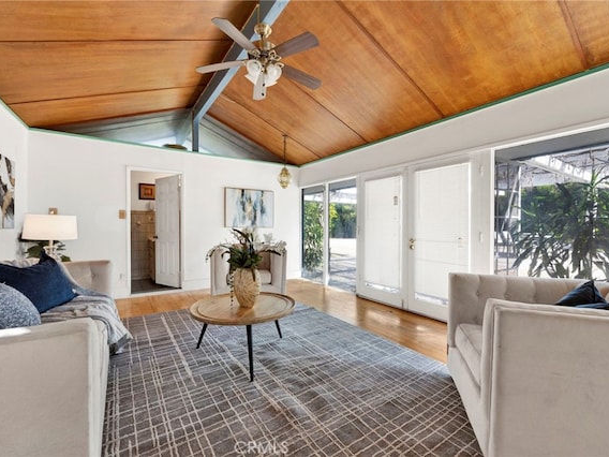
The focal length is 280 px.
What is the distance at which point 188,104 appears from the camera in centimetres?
467

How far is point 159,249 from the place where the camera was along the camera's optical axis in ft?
17.3

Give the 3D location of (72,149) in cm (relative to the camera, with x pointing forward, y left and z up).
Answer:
(400, 331, 112)

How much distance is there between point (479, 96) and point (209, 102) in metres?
3.52

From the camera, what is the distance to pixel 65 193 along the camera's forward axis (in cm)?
397

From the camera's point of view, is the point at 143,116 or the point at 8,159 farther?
the point at 143,116

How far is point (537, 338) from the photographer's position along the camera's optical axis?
1.12 metres

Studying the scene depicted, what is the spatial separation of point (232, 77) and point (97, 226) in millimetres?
2932

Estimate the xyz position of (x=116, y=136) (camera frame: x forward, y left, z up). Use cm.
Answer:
(455, 305, 149)

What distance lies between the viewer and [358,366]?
2256 mm

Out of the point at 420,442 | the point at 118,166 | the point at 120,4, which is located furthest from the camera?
the point at 118,166

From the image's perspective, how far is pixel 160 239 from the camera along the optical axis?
5.27 metres

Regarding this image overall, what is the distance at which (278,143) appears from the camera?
532 cm

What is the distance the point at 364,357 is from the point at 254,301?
1.06 meters

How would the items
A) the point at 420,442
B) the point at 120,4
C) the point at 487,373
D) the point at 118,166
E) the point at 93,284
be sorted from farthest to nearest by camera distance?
the point at 118,166, the point at 93,284, the point at 120,4, the point at 420,442, the point at 487,373

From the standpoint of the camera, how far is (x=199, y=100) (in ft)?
14.4

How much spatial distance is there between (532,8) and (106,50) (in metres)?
3.51

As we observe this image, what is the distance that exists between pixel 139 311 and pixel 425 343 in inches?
137

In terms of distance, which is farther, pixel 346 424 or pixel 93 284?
pixel 93 284

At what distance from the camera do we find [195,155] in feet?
16.1

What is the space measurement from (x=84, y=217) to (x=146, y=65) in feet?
7.93

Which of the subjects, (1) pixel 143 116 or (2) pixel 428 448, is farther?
(1) pixel 143 116

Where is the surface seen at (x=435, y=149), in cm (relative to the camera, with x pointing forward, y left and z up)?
(341, -160, 96)
